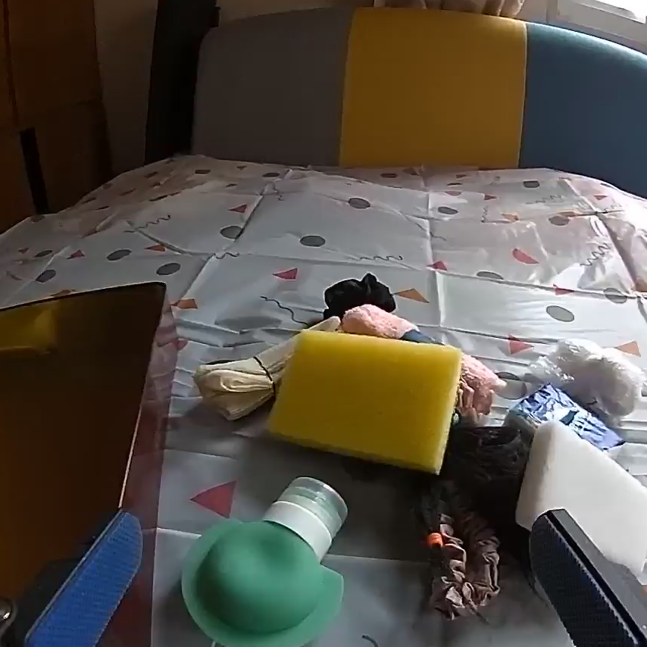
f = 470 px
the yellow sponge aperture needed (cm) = 6.9
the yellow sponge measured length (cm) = 10.1
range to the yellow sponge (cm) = 25.8
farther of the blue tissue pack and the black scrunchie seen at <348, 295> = black scrunchie
